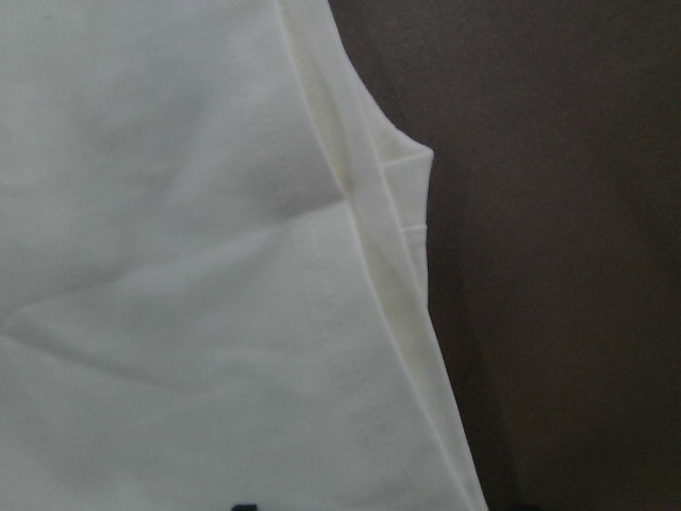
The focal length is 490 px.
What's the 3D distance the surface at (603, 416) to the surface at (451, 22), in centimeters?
12.8 cm.
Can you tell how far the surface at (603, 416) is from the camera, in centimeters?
14.3 cm.
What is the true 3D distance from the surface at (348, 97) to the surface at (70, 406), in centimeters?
13.2 cm.
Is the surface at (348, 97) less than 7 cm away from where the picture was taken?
No.
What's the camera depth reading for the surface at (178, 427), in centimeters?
15.3 cm.
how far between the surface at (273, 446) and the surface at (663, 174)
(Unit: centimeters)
14.3 cm.
